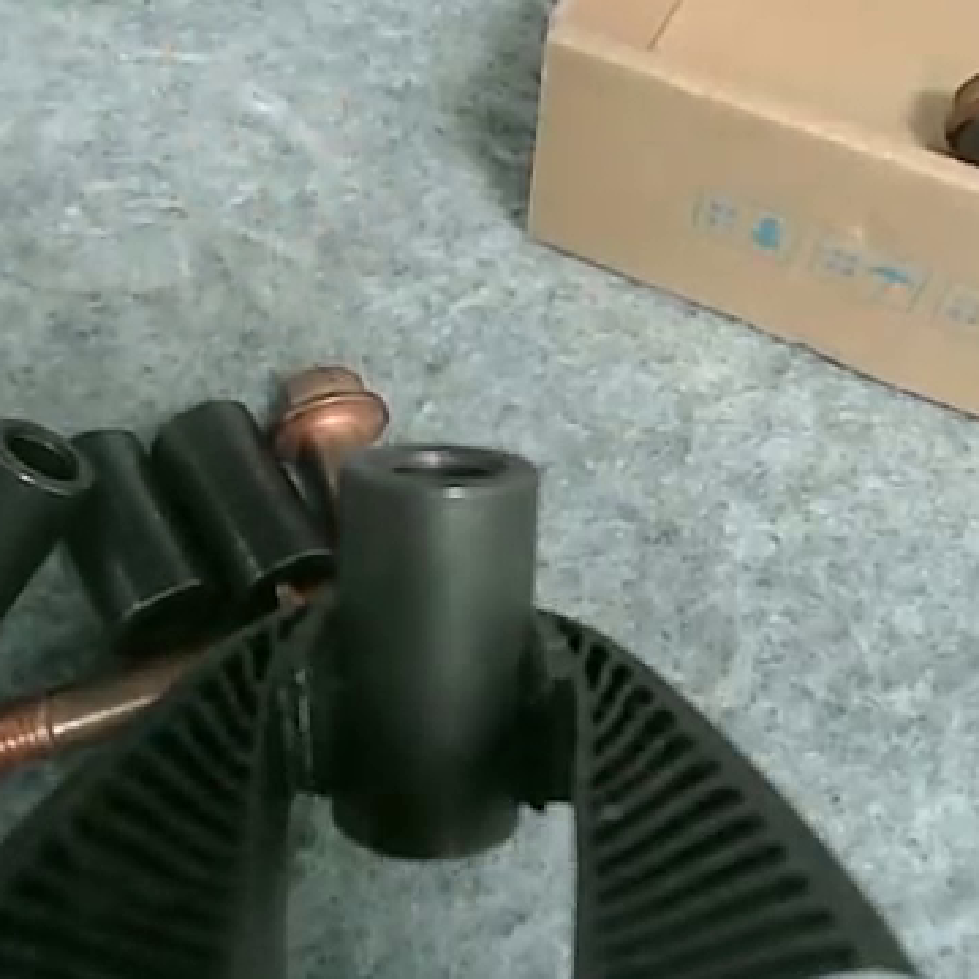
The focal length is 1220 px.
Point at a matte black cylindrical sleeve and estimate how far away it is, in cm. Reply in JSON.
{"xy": [9, 504], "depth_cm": 17.3}
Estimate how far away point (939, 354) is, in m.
0.218
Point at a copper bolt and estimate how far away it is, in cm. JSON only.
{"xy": [335, 417], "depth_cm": 20.2}
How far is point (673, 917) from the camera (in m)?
0.084
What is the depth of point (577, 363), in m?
0.226
